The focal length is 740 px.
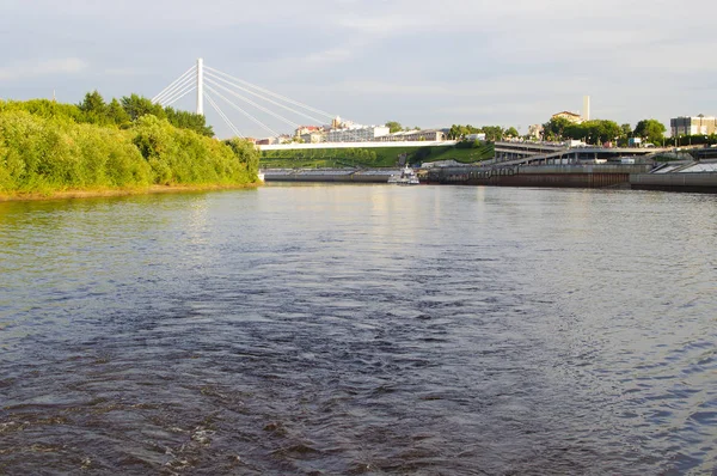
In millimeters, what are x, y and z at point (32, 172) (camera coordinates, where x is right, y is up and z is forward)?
(-22353, 4471, 51094)

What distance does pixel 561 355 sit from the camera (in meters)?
10.1

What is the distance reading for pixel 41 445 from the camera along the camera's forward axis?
263 inches

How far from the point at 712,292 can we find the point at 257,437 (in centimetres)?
1184

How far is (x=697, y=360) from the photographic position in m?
9.75

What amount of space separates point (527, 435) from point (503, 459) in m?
0.67

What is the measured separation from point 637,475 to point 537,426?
1268 millimetres

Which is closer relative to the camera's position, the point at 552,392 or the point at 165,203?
the point at 552,392

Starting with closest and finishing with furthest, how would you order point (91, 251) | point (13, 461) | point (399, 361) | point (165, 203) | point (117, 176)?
point (13, 461) < point (399, 361) < point (91, 251) < point (165, 203) < point (117, 176)

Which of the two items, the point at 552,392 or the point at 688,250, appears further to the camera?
the point at 688,250

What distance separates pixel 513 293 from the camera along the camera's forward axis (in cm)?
1514

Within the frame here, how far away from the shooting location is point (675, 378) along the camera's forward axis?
352 inches

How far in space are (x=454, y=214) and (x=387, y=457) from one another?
36.9 meters

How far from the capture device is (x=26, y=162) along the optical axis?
167ft

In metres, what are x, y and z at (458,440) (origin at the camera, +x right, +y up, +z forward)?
(0.93, -1.88, 6.92)

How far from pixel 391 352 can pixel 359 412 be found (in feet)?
8.43

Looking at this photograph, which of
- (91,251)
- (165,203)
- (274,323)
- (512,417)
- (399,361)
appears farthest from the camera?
(165,203)

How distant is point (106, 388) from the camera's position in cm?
837

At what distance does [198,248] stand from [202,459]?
17588mm

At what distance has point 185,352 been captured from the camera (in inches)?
397

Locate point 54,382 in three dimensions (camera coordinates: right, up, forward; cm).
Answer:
(-349, -165, 854)

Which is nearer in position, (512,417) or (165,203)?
(512,417)

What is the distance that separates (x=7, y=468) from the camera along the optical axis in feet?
20.3
